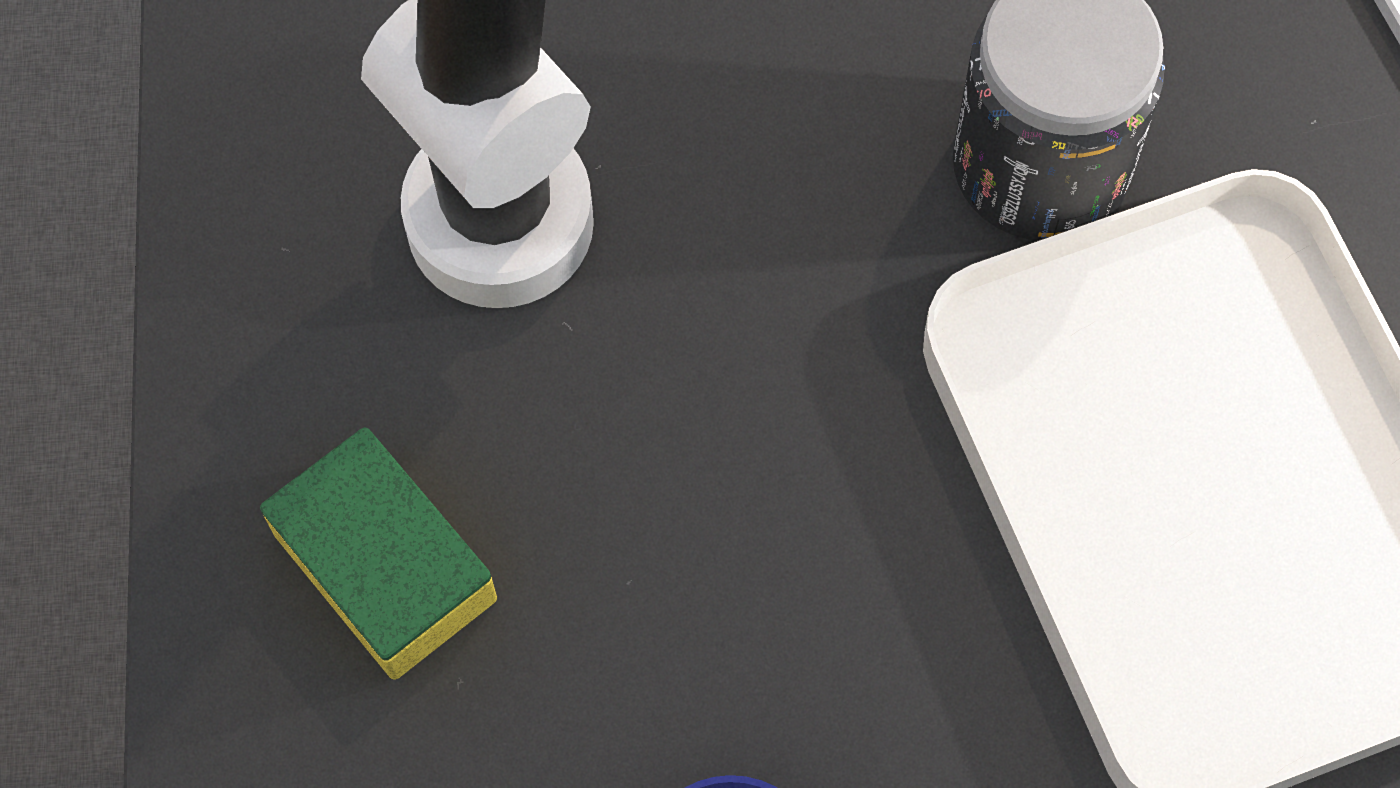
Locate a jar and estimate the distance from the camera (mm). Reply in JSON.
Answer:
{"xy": [1056, 111], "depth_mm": 1095}

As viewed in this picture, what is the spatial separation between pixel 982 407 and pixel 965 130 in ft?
0.433

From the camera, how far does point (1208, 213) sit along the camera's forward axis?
1207 millimetres

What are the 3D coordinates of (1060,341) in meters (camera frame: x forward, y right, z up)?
(1.182, 0.174, 0.025)

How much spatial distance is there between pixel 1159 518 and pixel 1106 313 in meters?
0.107

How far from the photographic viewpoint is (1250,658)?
3.680 feet

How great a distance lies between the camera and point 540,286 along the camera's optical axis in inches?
46.45

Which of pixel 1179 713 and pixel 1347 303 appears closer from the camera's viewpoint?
pixel 1179 713

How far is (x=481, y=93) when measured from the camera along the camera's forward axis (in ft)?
3.416

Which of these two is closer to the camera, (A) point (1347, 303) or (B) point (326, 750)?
(B) point (326, 750)

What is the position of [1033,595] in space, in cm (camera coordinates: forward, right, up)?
(112.7, 15.3, -9.3)

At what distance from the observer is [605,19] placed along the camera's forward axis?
1.255m

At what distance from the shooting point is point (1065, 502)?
1151mm

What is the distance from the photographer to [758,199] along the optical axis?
3.987ft

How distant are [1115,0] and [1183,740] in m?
0.337

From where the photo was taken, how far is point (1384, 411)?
116.7 cm

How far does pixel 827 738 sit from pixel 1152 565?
172mm
